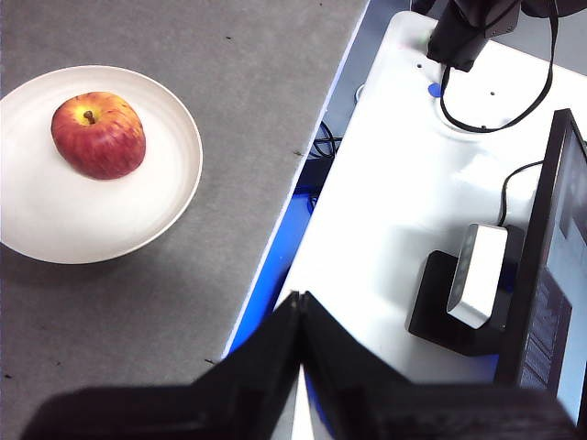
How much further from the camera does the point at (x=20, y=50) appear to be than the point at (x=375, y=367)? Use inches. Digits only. 13.9
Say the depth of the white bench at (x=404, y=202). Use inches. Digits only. 20.2
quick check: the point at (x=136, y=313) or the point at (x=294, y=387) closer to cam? point at (x=294, y=387)
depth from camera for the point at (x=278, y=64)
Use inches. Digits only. 18.8
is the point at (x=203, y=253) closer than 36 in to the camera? yes
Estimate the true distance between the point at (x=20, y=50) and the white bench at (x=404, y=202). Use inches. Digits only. 17.9
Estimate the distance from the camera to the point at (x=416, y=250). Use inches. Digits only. 19.4
